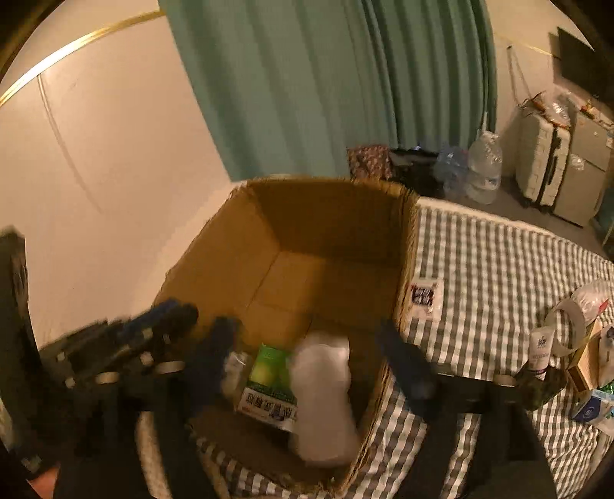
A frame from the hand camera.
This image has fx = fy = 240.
Checking point x=150, y=292 against point x=457, y=220, the farther from the camera turns out to be point x=150, y=292.
Checking point x=360, y=152 against point x=350, y=243, the farther from the camera turns out to be point x=360, y=152.
Checking point x=251, y=332 against point x=462, y=95, the farther from the camera turns out to be point x=462, y=95.
The estimated depth of point x=492, y=226 from the camera is 30 cm.
In the real scene, point x=457, y=220 and point x=360, y=152 are separated by 122 cm, point to point.
The estimated distance from point x=251, y=332 to point x=150, y=292 is 27 cm.
